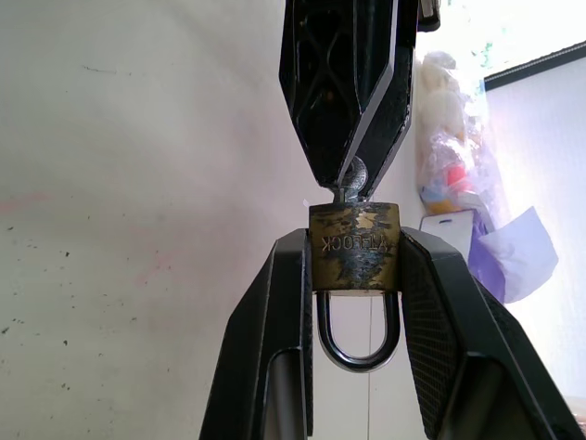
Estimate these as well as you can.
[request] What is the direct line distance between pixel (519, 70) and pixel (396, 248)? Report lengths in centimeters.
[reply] About 94.9 cm apart.
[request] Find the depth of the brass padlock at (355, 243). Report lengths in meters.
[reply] It's about 0.091 m away.
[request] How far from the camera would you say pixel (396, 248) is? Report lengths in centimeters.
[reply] It's 9.1 cm away.
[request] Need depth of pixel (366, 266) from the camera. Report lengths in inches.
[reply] About 3.5 in.
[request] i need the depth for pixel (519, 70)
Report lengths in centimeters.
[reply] Somewhere near 82.9 cm.
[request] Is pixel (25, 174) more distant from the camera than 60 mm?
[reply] Yes
